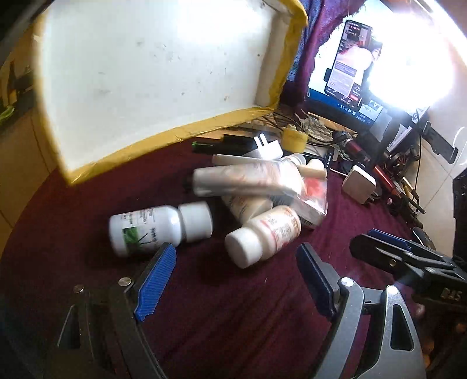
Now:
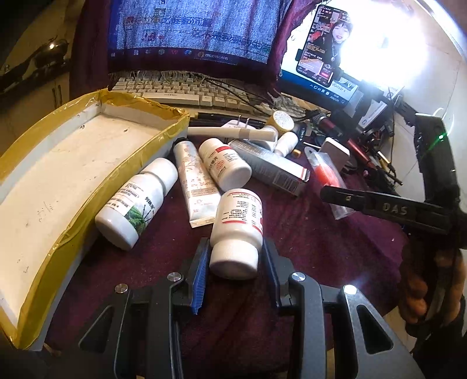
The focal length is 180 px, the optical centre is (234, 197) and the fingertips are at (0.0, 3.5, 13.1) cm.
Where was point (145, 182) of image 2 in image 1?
[164, 215]
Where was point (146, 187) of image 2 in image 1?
[159, 220]
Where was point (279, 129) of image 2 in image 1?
[305, 156]
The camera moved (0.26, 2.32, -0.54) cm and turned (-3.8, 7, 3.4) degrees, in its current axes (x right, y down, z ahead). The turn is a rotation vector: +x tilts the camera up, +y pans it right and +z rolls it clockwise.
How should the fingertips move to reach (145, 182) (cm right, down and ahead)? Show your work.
Same point in image 1: (164, 215)
Lens distortion: too large to triangulate
Estimated depth ≈ 12.1 cm
Right of the camera ≈ -6.5 cm
Down from the camera ≈ -1.1 cm
Offset = (right, down, depth) - fingertips = (-6.5, -1.1, 12.1) - (0.0, 3.5, 13.1) = (-6.5, -4.6, -1.0) cm
Between the fingers? no
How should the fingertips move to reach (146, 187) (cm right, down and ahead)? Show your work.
Same point in image 1: (159, 220)
Lens distortion: too large to triangulate
Estimated depth ≈ 11.8 cm
Right of the camera ≈ -6.4 cm
Down from the camera ≈ -0.7 cm
Offset = (right, down, depth) - fingertips = (-6.4, -0.7, 11.8) - (0.0, 3.5, 13.1) = (-6.4, -4.2, -1.3) cm
Between the fingers? no
